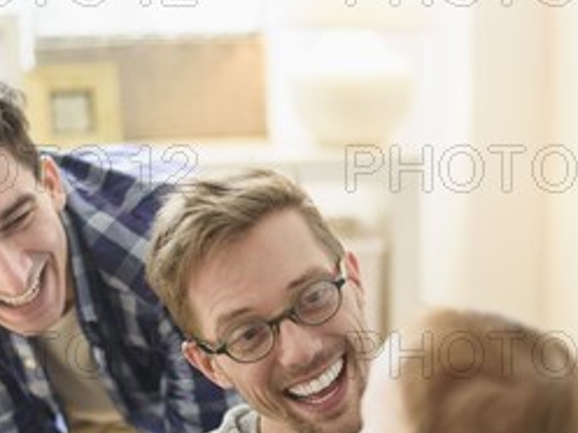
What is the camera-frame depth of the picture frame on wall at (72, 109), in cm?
405.1
